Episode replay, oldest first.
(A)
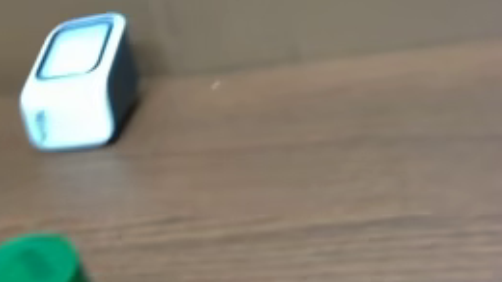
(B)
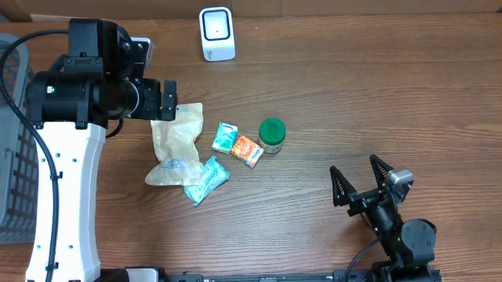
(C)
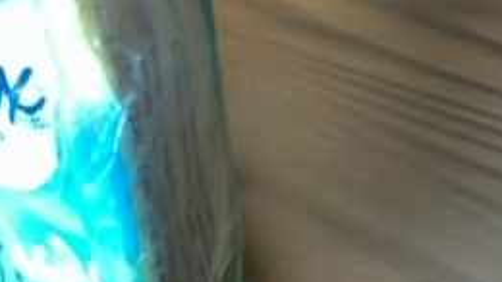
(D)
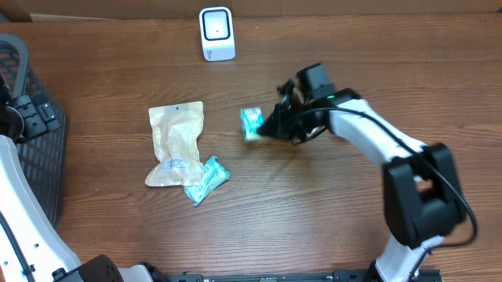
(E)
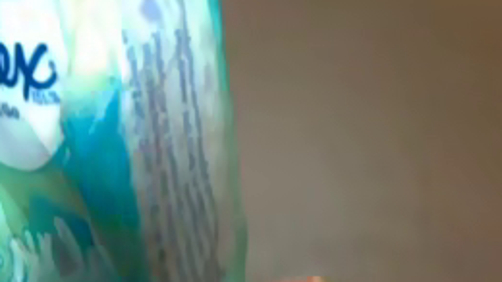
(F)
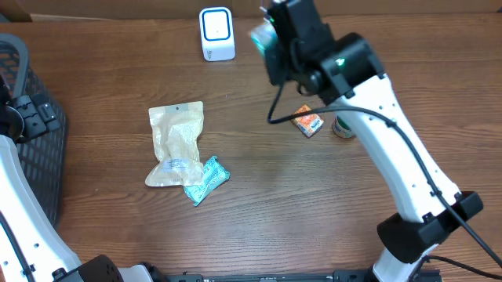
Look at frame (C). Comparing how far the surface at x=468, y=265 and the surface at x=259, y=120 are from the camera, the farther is the surface at x=259, y=120.
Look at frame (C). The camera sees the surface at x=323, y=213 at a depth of 20.2cm.
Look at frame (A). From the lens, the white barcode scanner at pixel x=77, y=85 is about 55.8cm away.
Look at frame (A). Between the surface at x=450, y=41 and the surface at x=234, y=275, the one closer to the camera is the surface at x=234, y=275.
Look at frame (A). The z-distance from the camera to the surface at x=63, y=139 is 57.5cm.
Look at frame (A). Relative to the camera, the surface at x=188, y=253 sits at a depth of 41.4cm.
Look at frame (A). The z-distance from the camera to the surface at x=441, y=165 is 44.2cm.
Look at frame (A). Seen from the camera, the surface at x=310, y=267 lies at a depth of 38.0cm.
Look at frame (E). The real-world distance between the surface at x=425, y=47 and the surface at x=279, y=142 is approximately 12.0cm.
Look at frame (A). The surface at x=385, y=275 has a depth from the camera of 36.2cm.
